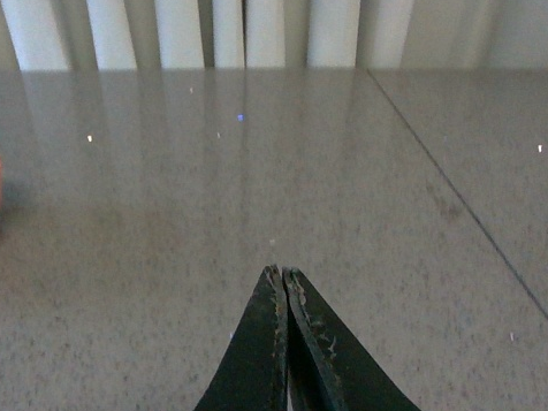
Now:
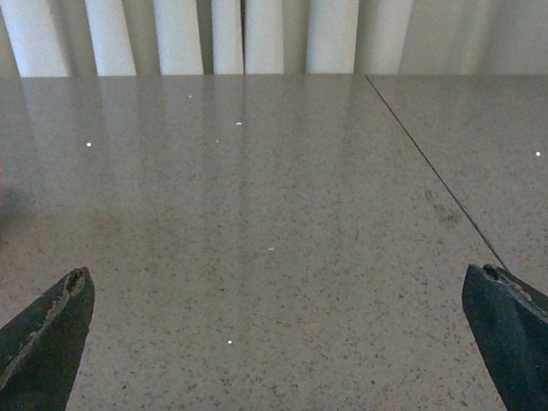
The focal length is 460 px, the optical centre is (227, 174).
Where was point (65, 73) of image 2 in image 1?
[65, 67]
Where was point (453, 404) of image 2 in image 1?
[453, 395]
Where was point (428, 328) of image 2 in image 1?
[429, 320]
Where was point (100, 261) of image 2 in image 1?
[101, 254]
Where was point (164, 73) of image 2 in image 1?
[165, 67]
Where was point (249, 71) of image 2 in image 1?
[250, 66]
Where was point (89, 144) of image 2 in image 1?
[89, 137]
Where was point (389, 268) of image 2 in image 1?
[390, 261]
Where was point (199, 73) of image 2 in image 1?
[200, 67]
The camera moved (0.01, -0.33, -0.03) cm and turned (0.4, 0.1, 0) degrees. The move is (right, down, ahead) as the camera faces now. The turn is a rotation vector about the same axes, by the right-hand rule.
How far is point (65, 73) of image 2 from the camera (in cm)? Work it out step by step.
Same point in image 1: (65, 67)
Lens distortion: small
Without the rotation = (65, 67) rotated by (-0.4, -0.1, 0) degrees = (64, 70)
Parallax in y = 70 - 73 = -3 px, too small to triangulate
Depth by eye ~ 72.7 cm
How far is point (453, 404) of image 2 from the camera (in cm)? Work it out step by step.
Same point in image 1: (453, 395)
Lens distortion: small
Without the rotation = (453, 395) rotated by (-0.4, -0.1, 0) degrees = (453, 399)
Parallax in y = 399 - 404 = -5 px, too small to triangulate
Depth by eye ~ 23.9 cm
